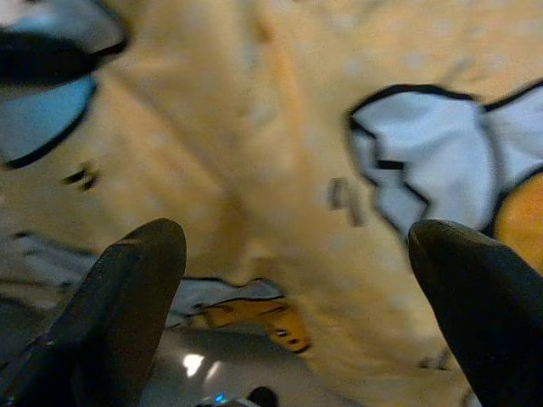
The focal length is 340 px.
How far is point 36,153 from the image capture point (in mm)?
210

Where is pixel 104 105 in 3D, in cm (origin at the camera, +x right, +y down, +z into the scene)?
(-9.7, -5.4, 19.8)

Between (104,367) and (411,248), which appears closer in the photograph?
(104,367)

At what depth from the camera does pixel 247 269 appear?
0.873 ft

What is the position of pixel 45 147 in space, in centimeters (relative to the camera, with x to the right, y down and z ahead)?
(-13.8, -3.1, 20.8)

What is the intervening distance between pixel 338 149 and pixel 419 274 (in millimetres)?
104

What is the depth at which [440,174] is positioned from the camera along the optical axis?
19.3 cm

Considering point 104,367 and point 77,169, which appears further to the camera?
point 77,169

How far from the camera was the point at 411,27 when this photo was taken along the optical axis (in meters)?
0.190

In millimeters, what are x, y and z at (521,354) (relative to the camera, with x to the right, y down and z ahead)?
(44, 27, 61)

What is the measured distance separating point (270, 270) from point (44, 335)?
0.701ft

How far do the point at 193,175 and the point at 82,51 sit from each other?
0.094 m

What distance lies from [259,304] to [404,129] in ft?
0.718

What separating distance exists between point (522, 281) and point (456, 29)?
18.1cm

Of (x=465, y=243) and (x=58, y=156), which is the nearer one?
(x=465, y=243)

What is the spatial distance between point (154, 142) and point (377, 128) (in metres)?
0.128

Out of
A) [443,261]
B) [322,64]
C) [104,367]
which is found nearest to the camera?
[104,367]

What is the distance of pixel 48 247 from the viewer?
25.0 cm

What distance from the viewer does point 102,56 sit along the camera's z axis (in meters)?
0.198

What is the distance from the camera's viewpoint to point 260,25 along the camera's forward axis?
0.177 metres

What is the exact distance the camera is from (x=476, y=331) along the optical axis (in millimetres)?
73

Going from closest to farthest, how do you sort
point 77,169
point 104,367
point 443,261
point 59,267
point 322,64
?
point 104,367 < point 443,261 < point 322,64 < point 77,169 < point 59,267

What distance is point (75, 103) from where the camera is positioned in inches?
7.95
